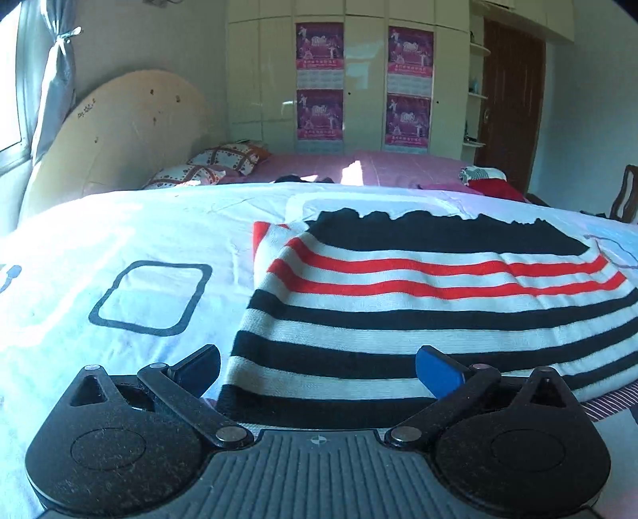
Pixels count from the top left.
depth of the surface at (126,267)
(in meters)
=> 0.287 m
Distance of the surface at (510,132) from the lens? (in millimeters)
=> 2546 mm
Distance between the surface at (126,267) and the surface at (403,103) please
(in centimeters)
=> 253.2 cm
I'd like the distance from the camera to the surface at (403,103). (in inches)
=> 84.5 in
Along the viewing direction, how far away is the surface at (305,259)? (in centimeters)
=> 25.4 cm
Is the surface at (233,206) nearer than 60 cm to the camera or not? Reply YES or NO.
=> YES
